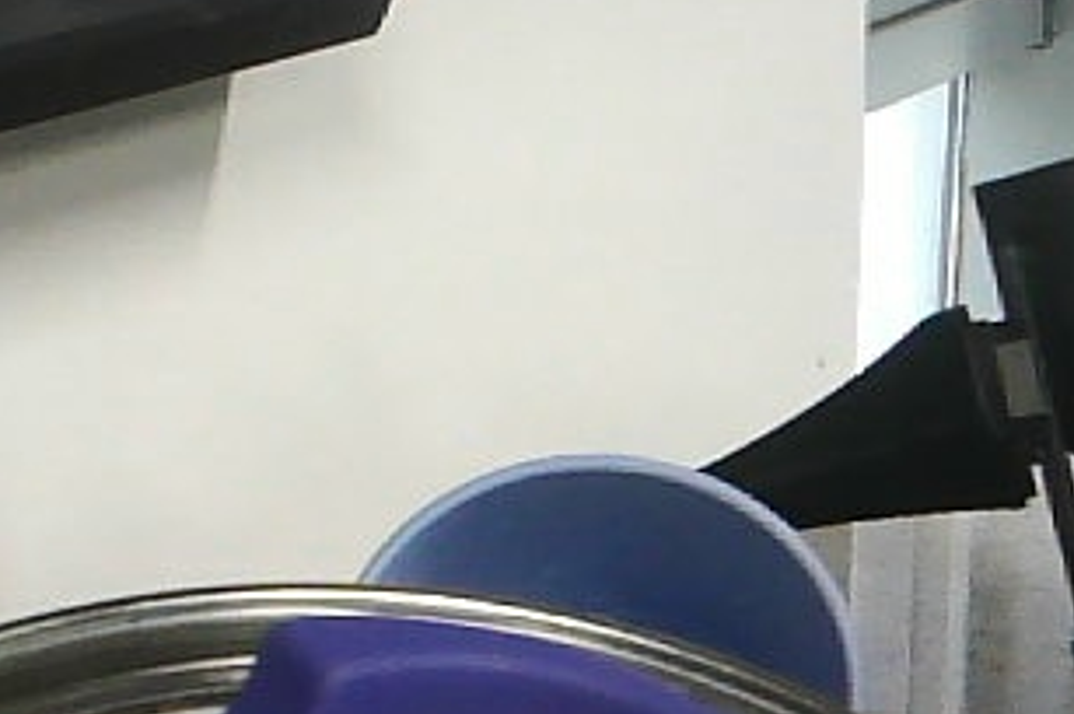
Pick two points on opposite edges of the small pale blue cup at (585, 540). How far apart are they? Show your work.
Actual size ≈ 7.3 cm
Edge pixels: (436, 503), (844, 604)
Size in the image = sqrt((844 - 436)^2 + (604 - 503)^2) = 420 px
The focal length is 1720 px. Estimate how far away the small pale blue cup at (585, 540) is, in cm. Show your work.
Depth = focal length * actual size / size in the image = 1720 * 7.3 / 420 = 29.9 cm
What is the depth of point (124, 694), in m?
0.186
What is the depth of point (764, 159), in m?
0.775
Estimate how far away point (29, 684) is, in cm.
18.7
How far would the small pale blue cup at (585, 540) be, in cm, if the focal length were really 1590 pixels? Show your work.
Depth = focal length * actual size / size in the image = 1590 * 7.3 / 420 = 27.6 cm
